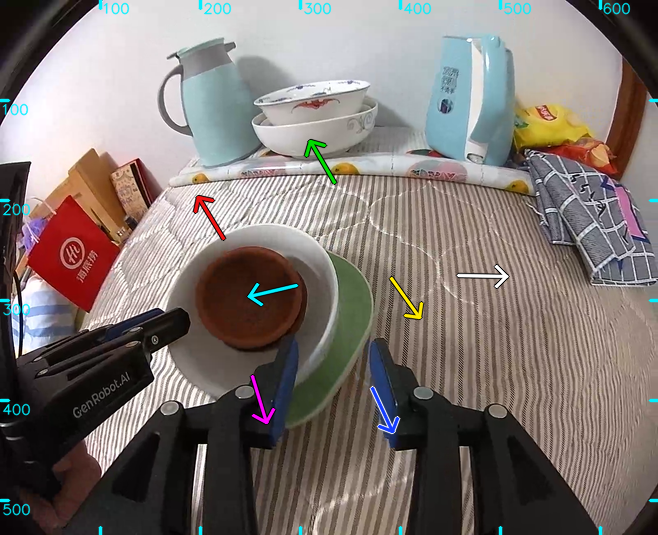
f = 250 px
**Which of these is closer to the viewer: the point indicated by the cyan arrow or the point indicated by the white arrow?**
point indicated by the cyan arrow

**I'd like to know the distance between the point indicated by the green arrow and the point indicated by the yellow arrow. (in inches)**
9.9

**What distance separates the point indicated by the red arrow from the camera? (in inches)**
14.0

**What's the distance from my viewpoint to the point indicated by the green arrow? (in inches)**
11.5

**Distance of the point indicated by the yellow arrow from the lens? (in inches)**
8.0

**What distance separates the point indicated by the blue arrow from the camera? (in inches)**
2.6

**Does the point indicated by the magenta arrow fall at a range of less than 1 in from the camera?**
No.

